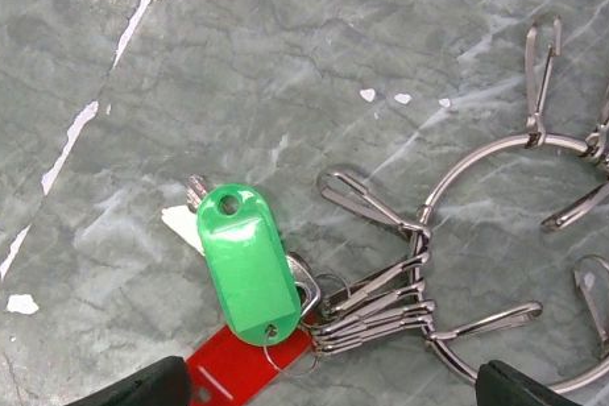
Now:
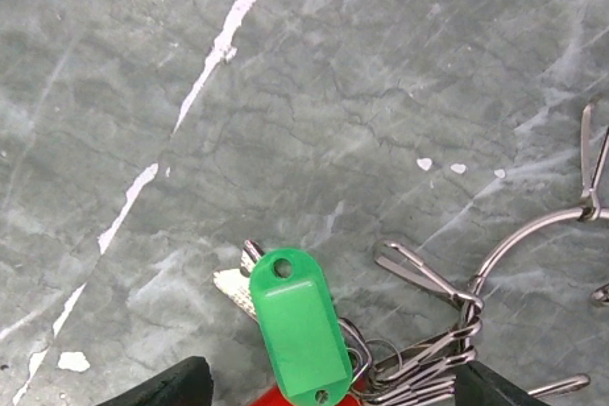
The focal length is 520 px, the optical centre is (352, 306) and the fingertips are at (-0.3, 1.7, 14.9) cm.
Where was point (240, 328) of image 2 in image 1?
[189, 266]
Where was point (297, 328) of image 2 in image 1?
[245, 265]
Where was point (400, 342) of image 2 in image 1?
[350, 275]
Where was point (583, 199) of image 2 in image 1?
[529, 126]
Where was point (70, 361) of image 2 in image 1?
[18, 304]
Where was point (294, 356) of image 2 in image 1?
[242, 292]
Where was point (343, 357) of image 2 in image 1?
[291, 291]
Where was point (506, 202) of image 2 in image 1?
[452, 131]
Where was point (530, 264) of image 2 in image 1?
[479, 193]
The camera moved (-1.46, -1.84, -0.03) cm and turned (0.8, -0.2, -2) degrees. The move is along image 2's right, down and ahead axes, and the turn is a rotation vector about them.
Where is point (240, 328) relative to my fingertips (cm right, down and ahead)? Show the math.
Same point in image 1: (189, 266)
Lens distortion: small
With the camera's turn undone = (189, 266) rotated by (-0.8, 0.2, 2) degrees = (193, 268)
Parallax in y = 268 - 328 = -60 px
Pixels from centre = 268 - 306 = -38 px
Depth = (focal length * move down - pixels from centre * move ahead) / parallax = (520 * (-1.84) - (-38) * (-0.03)) / (-60) = (-956.8 - 1.14) / (-60) = -957.94 / (-60) = 16.0 cm
Right of the camera = (x - centre x) * depth / focal length = (240 - 352) * 16.0 / 520 = -3.4 cm
Down from the camera = (y - centre y) * depth / focal length = (328 - 306) * 16.0 / 520 = 0.7 cm
From the fingertips = (right, down, depth) - fingertips = (-3.4, 0.7, 16.0) - (-0.3, 1.7, 14.9) = (-3.1, -1.0, 1.1) cm
Would the fingertips close on that exact spot? maybe
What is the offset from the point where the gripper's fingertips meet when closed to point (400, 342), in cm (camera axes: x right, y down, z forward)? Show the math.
Same point in image 1: (350, 275)
Lens distortion: small
With the camera's turn undone = (350, 275) rotated by (-0.8, 0.2, 2) degrees = (353, 282)
Parallax in y = 282 - 342 = -60 px
Pixels from centre = 282 - 306 = -24 px
Depth = (focal length * move down - pixels from centre * move ahead) / parallax = (520 * (-1.84) - (-24) * (-0.03)) / (-60) = (-956.8 - 0.72) / (-60) = -957.52 / (-60) = 16.0 cm
Right of the camera = (x - centre x) * depth / focal length = (400 - 352) * 16.0 / 520 = 1.5 cm
Down from the camera = (y - centre y) * depth / focal length = (342 - 306) * 16.0 / 520 = 1.1 cm
From the fingertips = (right, down, depth) - fingertips = (1.5, 1.1, 16.0) - (-0.3, 1.7, 14.9) = (1.8, -0.6, 1.1) cm
Would the fingertips close on that exact spot? maybe
